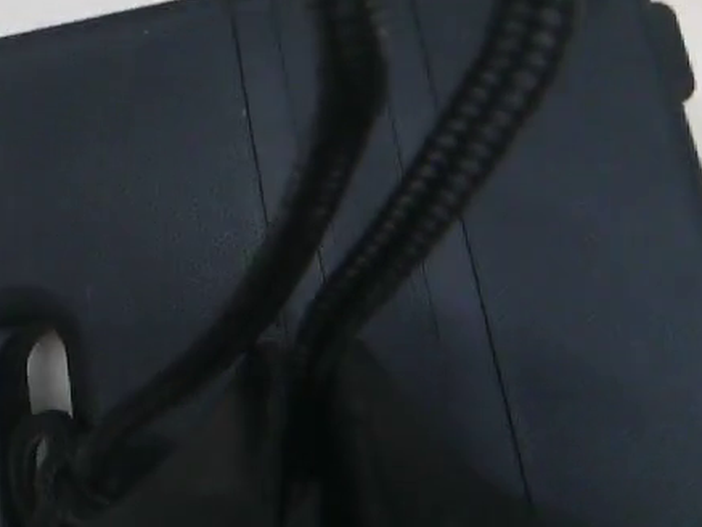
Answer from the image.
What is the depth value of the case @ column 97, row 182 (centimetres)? 21.1
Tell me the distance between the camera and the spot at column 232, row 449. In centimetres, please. 8.5
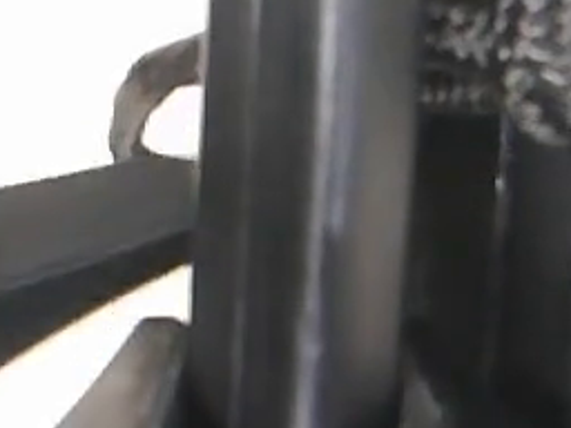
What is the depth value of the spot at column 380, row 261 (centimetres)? 9.8
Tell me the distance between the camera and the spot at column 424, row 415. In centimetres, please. 9.3
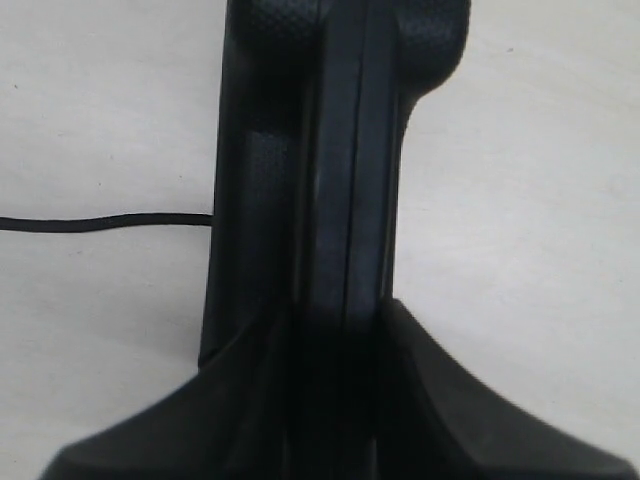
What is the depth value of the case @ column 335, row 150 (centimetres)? 11.1
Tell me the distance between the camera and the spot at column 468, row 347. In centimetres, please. 33.3
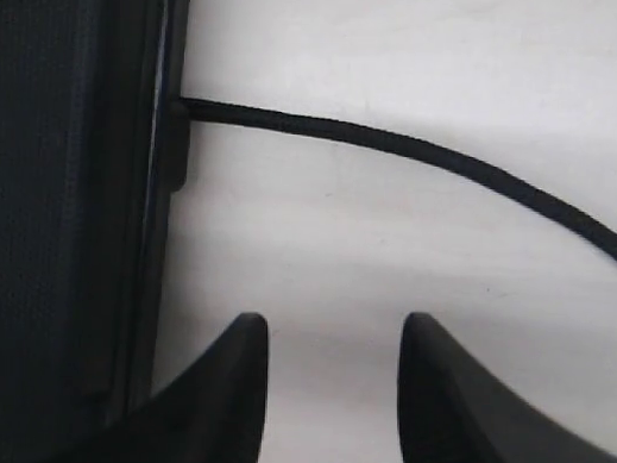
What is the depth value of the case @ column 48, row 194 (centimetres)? 15.4
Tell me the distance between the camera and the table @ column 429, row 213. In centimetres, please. 19.3
